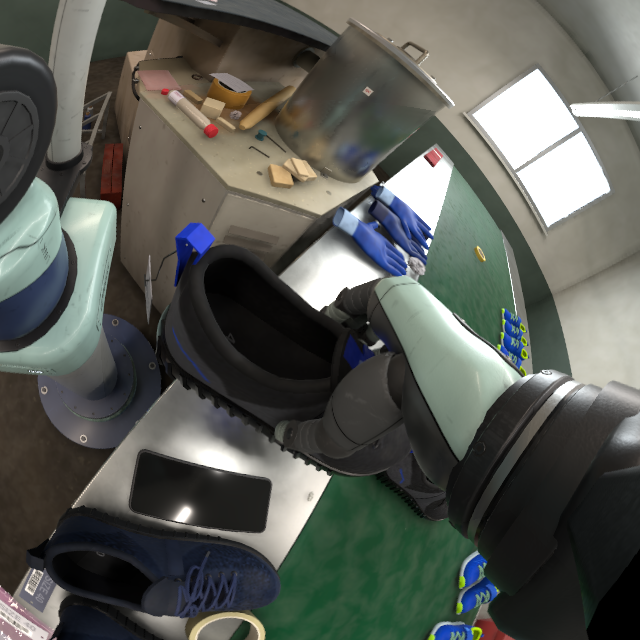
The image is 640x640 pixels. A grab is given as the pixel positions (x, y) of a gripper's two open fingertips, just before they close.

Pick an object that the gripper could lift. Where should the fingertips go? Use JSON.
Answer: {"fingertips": [[278, 161], [295, 190]]}

